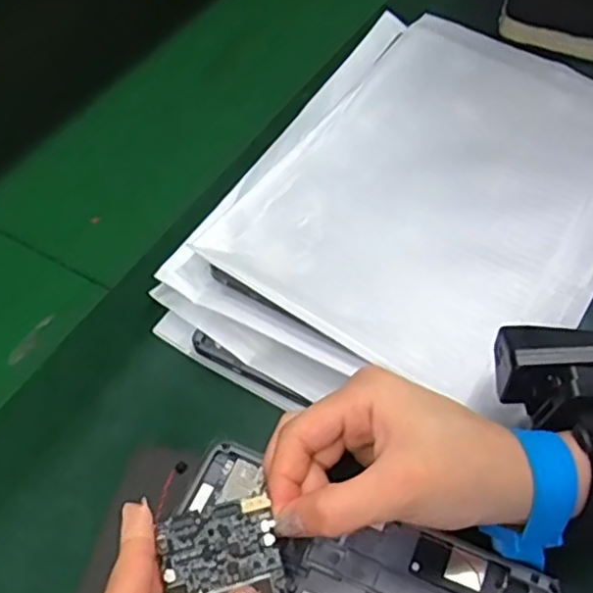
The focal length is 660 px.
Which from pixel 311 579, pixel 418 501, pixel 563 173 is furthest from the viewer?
pixel 563 173

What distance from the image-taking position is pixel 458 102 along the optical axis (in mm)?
456

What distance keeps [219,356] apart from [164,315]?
0.043 metres

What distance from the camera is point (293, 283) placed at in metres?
0.368

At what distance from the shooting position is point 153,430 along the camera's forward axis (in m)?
0.351

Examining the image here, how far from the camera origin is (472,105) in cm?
45.5

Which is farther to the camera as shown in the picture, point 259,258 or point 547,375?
point 259,258

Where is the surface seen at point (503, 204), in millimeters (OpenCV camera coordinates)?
(130, -57, 412)

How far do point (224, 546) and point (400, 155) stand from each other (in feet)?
0.907

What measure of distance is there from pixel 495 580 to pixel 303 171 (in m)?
0.259

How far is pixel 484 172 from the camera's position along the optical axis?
427 millimetres

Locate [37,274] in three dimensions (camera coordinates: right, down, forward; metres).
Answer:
(-0.157, -0.012, 0.413)

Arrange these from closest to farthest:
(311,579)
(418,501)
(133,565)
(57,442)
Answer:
1. (133,565)
2. (418,501)
3. (311,579)
4. (57,442)

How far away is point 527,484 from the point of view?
253 millimetres

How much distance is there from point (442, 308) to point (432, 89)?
6.98 inches

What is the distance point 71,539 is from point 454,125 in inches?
13.37

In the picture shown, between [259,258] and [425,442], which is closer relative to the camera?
[425,442]

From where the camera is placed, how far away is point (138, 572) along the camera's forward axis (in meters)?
0.217

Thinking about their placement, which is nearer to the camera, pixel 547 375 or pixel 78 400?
pixel 547 375

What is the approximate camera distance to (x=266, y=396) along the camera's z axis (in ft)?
1.177

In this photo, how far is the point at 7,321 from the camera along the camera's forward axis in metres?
0.401

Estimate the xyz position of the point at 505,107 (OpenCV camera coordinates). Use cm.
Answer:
(14.4, -12.9, 45.5)

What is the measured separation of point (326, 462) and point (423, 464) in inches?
1.99
